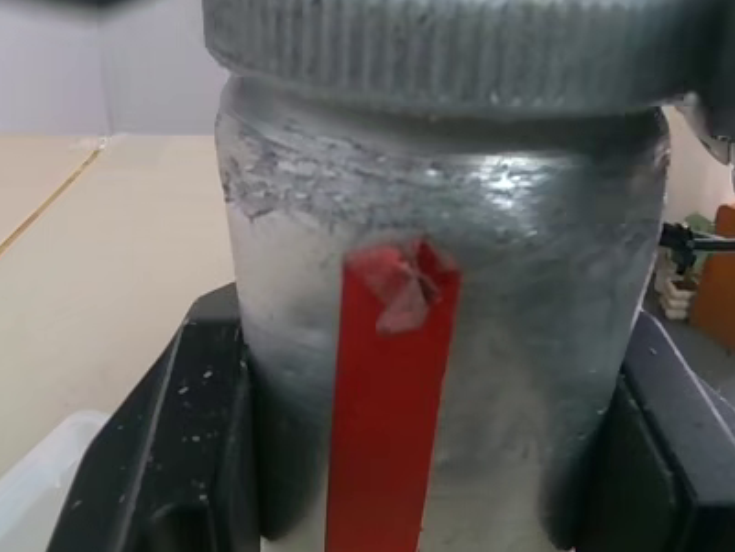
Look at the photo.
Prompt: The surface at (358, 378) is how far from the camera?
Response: 6.3 centimetres

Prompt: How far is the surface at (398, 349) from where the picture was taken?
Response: 6.1 centimetres

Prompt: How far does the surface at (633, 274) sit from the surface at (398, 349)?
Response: 2.2 centimetres

